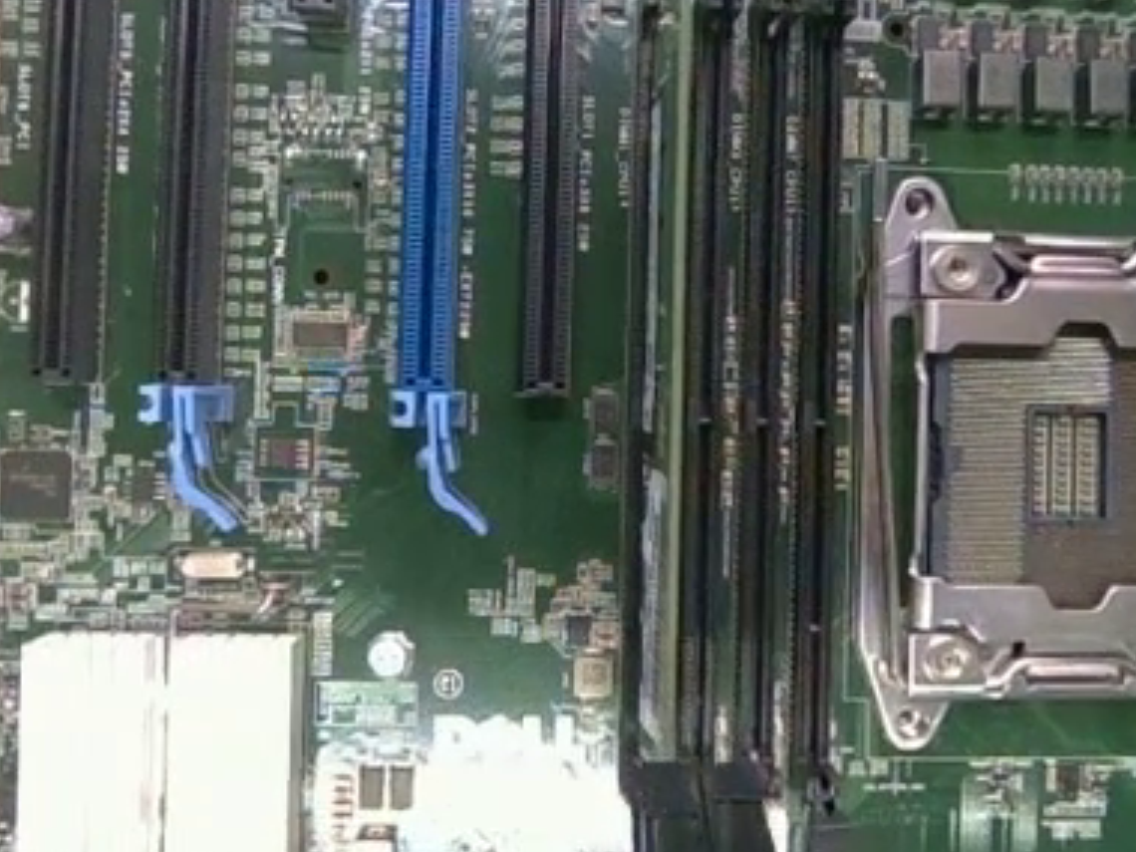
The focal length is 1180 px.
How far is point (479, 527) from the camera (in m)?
0.208
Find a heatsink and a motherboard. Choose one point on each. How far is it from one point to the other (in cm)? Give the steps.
Heatsink: at (153, 736), depth: about 19.6 cm
Motherboard: at (554, 222), depth: about 21.1 cm
Gap across the image: about 11.0 cm
Depth gap = 21.1 - 19.6 = 1.5 cm
Straight-line distance = sqrt(gap across the image^2 + depth gap^2) = sqrt(11.0^2 + 1.5^2) = 11.1 cm
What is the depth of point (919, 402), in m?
0.212
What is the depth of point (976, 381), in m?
0.214
